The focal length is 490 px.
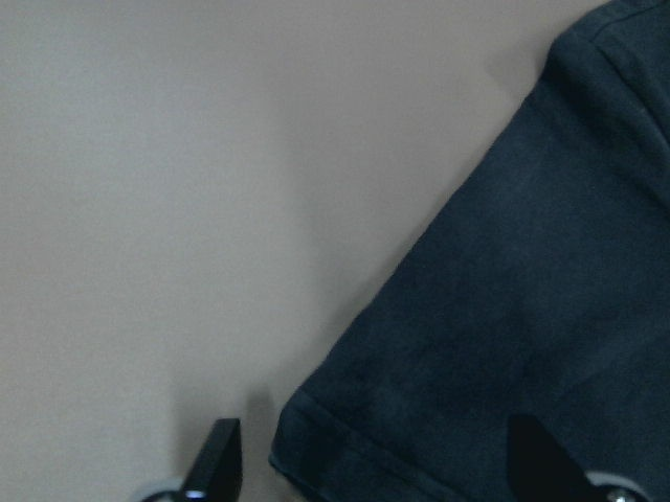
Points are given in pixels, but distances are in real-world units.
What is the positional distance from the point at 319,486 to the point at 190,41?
0.203 metres

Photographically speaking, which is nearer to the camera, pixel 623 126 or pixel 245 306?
pixel 245 306

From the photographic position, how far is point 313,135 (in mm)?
221

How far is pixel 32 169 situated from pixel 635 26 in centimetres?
30.7

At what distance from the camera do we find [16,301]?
17.5 cm

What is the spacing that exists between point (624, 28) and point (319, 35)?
6.46 inches

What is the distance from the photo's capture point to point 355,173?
21.6cm

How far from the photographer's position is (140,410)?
0.540ft

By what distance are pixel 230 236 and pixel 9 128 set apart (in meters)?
0.104

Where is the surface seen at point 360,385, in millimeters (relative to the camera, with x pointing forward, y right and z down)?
(181, 9, 49)

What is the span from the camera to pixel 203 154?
0.687ft

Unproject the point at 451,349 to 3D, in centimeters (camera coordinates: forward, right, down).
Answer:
(19.2, 4.6, 3.8)

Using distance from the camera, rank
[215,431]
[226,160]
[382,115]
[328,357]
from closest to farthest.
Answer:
[215,431], [328,357], [226,160], [382,115]

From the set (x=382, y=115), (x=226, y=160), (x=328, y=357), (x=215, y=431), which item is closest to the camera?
(x=215, y=431)

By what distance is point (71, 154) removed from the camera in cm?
20.1

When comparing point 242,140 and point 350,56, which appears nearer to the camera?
point 242,140

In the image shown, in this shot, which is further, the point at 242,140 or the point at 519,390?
the point at 242,140

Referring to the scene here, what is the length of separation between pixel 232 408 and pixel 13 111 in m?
0.157

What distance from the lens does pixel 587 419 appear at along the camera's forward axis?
185mm

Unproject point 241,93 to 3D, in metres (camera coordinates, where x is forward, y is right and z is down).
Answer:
(0.225, -0.043, -0.074)

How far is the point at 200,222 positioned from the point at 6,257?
7.1 centimetres

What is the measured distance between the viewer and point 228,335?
0.586 ft

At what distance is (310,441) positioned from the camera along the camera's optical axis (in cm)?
17.1
